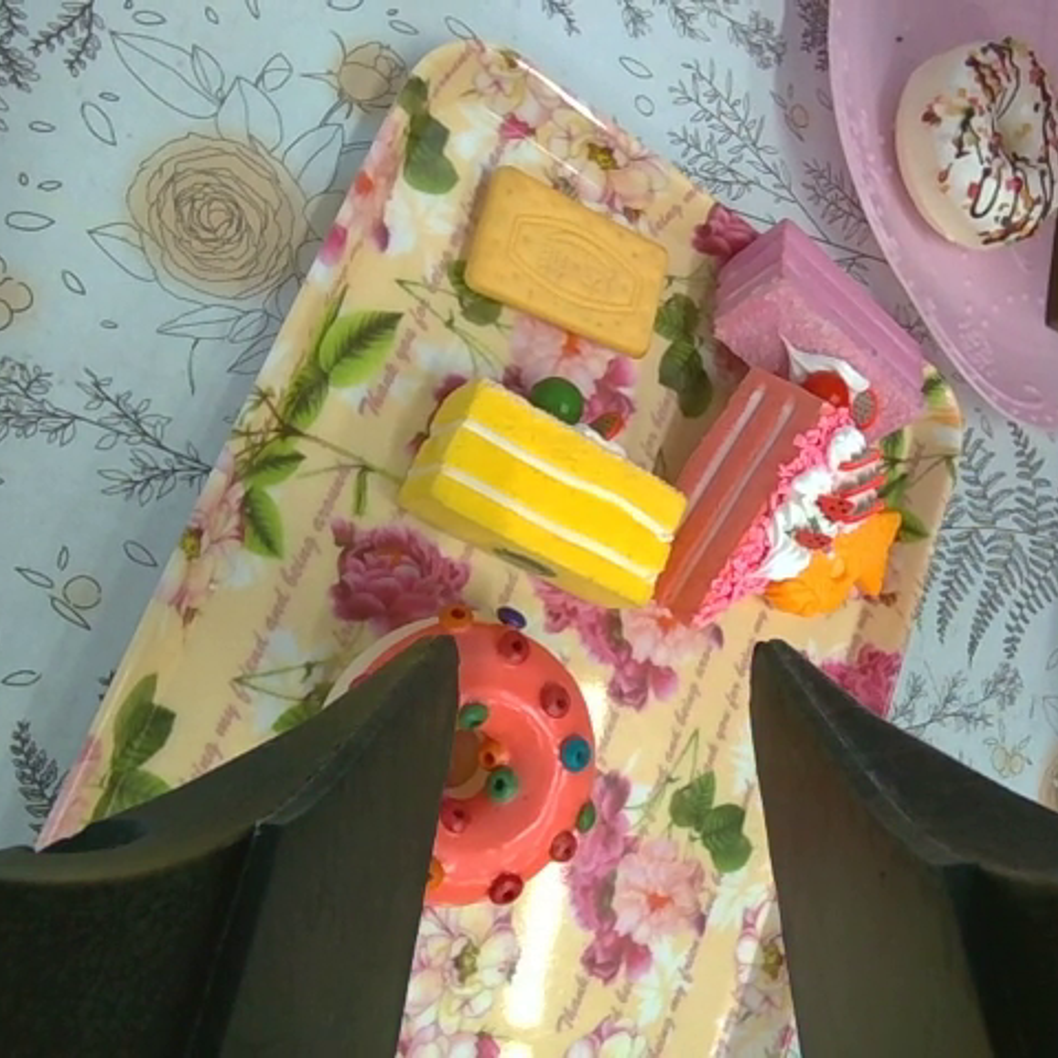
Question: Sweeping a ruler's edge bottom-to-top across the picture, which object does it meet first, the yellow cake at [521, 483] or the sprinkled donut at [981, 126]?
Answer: the yellow cake

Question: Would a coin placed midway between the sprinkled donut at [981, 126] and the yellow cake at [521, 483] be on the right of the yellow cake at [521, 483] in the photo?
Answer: yes

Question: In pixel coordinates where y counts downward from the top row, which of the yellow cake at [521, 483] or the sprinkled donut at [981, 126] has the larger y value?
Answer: the yellow cake

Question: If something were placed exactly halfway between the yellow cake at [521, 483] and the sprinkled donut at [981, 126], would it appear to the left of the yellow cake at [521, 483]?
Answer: no

